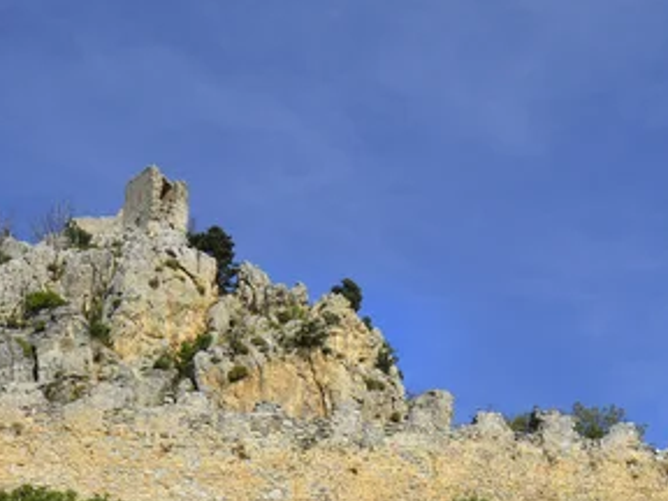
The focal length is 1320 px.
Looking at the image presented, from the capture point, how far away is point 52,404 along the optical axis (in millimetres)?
22759

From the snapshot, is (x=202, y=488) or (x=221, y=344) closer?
(x=202, y=488)

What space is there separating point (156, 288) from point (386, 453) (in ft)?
50.6

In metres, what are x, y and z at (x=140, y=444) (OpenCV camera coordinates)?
(-3.28, 3.30, 22.81)

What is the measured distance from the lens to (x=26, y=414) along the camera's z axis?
22.4 m

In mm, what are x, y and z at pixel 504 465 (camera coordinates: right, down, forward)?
(3233, 4080, 24884)

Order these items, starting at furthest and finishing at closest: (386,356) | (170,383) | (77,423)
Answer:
1. (386,356)
2. (170,383)
3. (77,423)

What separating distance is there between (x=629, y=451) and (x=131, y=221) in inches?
1184

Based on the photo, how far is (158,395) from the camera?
2482 centimetres

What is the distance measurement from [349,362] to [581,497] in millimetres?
13156

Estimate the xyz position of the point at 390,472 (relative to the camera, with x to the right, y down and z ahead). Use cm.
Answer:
(104, 405, 2409)

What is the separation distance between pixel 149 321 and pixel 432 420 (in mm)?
13962

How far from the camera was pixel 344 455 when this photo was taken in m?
23.9

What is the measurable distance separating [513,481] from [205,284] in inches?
661

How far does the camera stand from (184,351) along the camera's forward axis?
3725cm

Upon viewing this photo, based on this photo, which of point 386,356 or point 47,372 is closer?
point 47,372

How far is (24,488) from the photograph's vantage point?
20.1 m

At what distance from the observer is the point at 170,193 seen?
52127mm

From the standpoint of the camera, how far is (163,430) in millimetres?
23070

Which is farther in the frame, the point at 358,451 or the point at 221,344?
the point at 221,344

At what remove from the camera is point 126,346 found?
36345 mm

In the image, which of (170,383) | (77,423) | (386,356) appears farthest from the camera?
(386,356)

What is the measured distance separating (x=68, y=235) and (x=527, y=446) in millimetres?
28702
